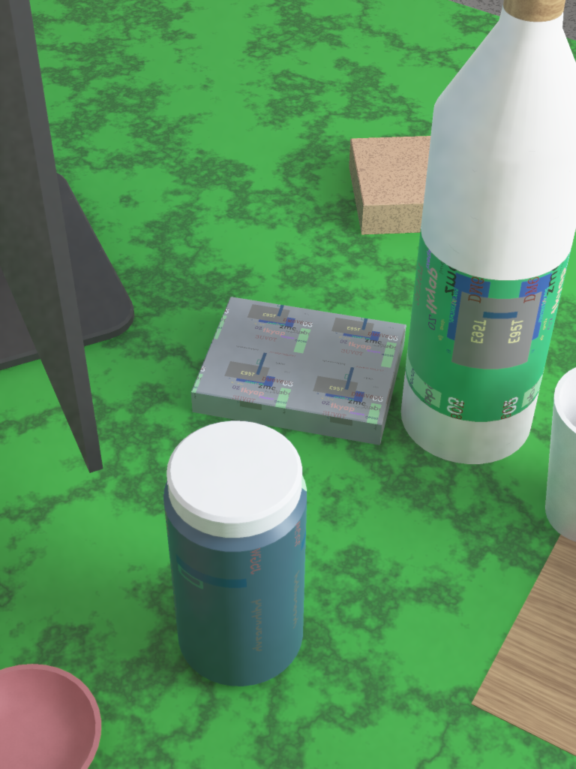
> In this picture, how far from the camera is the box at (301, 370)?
~79.3cm
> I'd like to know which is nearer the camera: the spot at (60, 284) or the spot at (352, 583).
the spot at (60, 284)
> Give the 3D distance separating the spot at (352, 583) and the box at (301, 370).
~16.4cm
